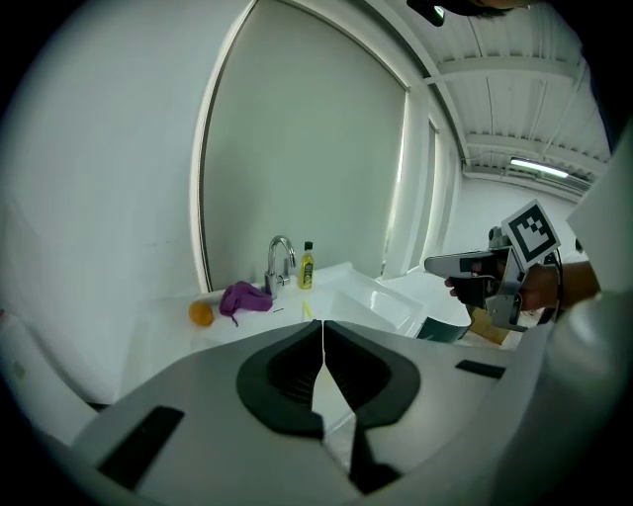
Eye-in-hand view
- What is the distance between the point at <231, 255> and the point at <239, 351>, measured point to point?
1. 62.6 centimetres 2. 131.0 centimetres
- 1.
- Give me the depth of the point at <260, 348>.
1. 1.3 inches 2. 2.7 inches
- 2.
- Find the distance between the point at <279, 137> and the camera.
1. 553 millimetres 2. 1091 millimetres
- 1.
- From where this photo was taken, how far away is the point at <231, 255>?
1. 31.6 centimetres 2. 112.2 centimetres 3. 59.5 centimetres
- 3.
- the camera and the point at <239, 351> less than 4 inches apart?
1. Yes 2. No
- 1.
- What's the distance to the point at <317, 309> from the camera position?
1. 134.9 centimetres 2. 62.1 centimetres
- 2.
